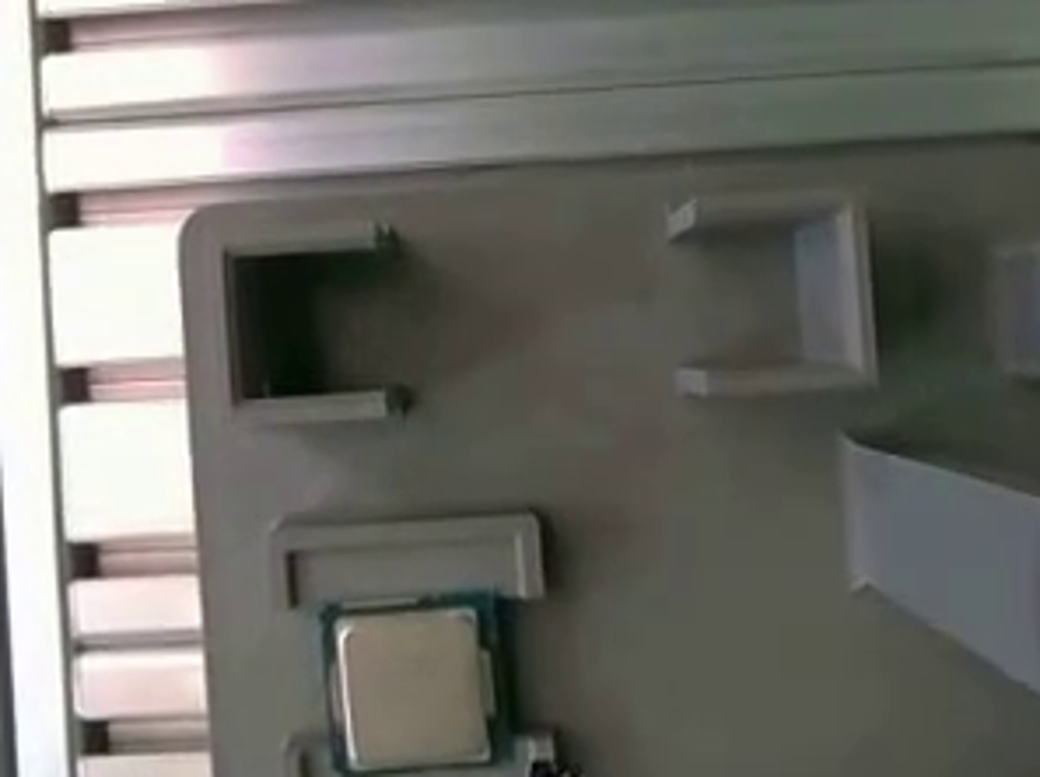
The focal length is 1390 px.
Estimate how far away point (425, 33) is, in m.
0.313
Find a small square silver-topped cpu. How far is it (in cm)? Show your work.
Location: (411, 670)
Edges: (408, 603), (416, 767)
Apparent span = √((416 − 408)² + (767 − 603)²) = 164 px
Real span ≈ 3.4 cm
Distance = focal length × real span ÷ apparent span = 1390 × 3.4 ÷ 164 = 28.8 cm
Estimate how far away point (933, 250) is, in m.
0.302
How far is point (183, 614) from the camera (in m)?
0.312
